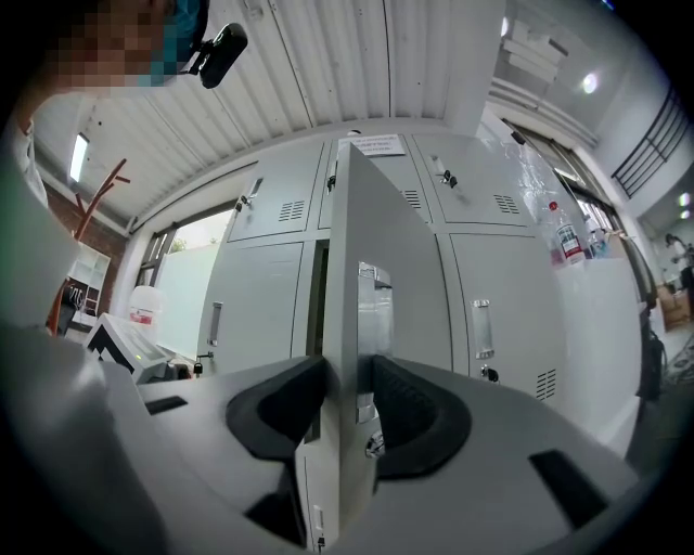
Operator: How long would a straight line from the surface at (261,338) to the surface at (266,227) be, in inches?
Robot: ~11.0 in
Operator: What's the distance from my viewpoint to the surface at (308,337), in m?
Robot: The depth is 0.292 m.
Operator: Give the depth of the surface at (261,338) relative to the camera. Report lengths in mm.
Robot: About 299 mm.
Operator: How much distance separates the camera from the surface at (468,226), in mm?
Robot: Depth: 310 mm.
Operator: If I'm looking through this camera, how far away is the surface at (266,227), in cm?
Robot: 40.0 cm.
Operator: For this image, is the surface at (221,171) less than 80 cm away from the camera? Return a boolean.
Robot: False
